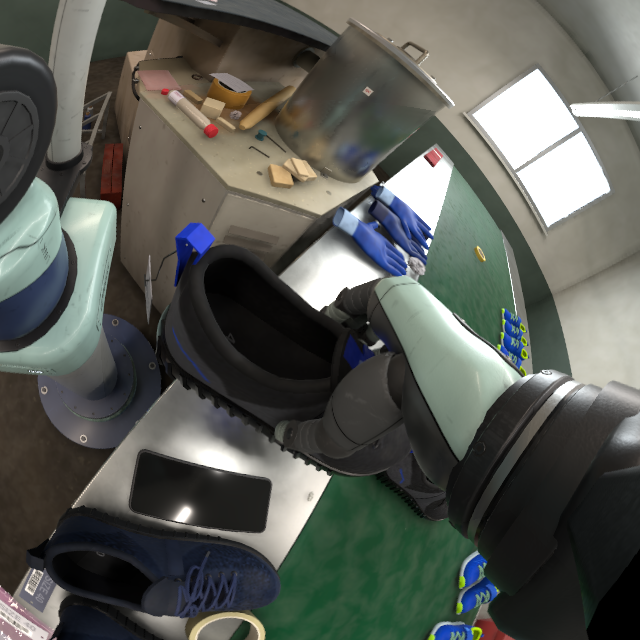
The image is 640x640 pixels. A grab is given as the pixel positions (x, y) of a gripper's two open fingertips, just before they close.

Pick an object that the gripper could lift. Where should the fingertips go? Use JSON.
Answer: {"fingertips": [[278, 161], [295, 190]]}

